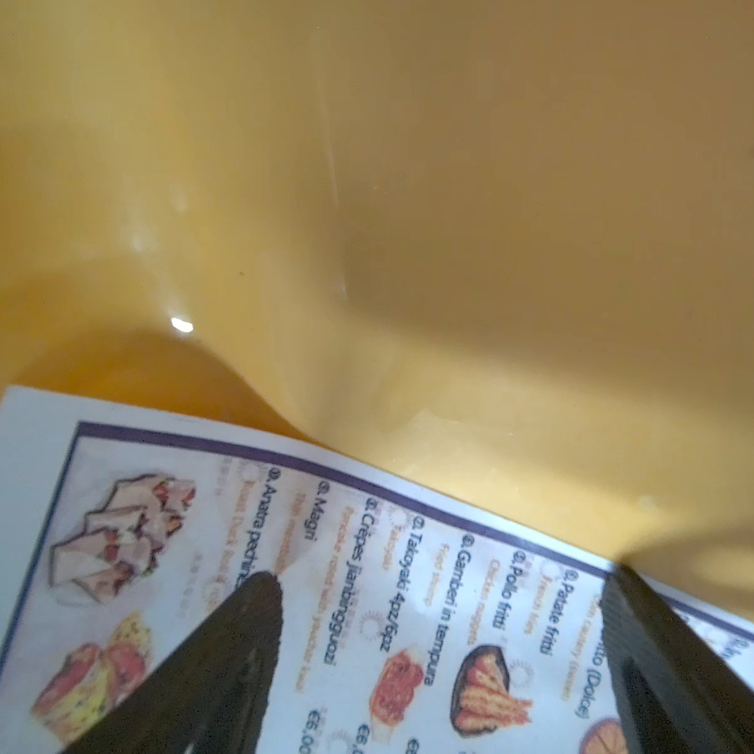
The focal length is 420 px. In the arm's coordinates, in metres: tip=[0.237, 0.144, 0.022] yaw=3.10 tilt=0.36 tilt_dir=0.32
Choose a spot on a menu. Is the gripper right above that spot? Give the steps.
Menu: at (130, 509)
Going straight down, the gripper lands at: (449, 587)
Offset right in the picture ≈ -0.067 m
Offset up in the picture ≈ 0.021 m
Picture right, in the arm's axes = (cos(yaw), sin(yaw)) = (cos(3.10), sin(3.10)) = (-0.999, 0.042)
Picture up, in the arm's axes = (-sin(yaw), cos(yaw)) = (-0.042, -0.999)
Move = offset right × picture right + offset up × picture up = -0.067 × (-0.999, 0.042) + 0.021 × (-0.042, -0.999) = (0.066, -0.024) m
Target = tip + move = (0.237, 0.144) + (0.066, -0.024) = (0.303, 0.120) m
Distance to move = √(0.066² + (-0.024)²) = 0.070 m
Lined up (within 0.02 m)? 0.070 ≥ 0.02, so no
